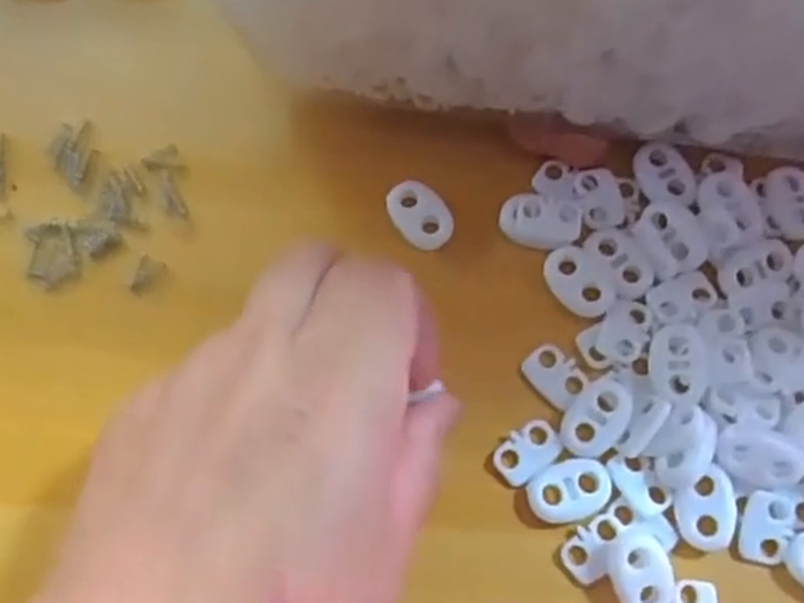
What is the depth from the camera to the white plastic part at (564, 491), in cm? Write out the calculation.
Opposite edges: (524, 489), (613, 489)
Real size parallel to the image plane ≈ 2.3 cm
Size in pixels = 613 - 524 = 89 px
Focal length ≈ 870 px
Depth = focal length × real size / size in pixels = 870 × 2.3 / 89 = 22.5 cm
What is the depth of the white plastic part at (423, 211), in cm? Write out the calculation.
Opposite edges: (395, 185), (442, 247)
Real size parallel to the image plane ≈ 2.3 cm
Size in pixels = √((442 - 395)² + (247 - 185)²) = 78 px
Depth = focal length × real size / size in pixels = 870 × 2.3 / 78 = 25.7 cm
